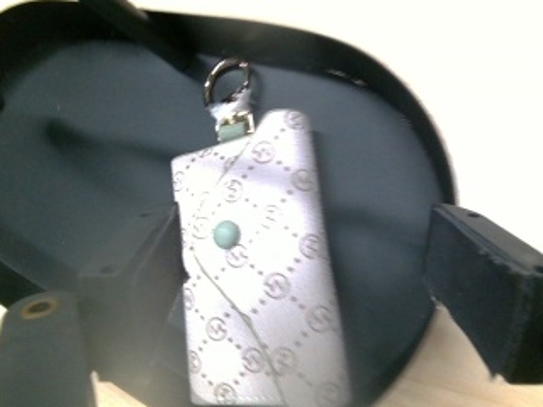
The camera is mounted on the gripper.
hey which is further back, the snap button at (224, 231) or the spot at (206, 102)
The spot at (206, 102) is the farther one.
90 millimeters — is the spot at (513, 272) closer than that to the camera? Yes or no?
yes
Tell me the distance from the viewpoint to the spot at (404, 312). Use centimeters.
Approximately 13.5 centimeters.
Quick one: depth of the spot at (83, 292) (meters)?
It's about 0.066 meters away.
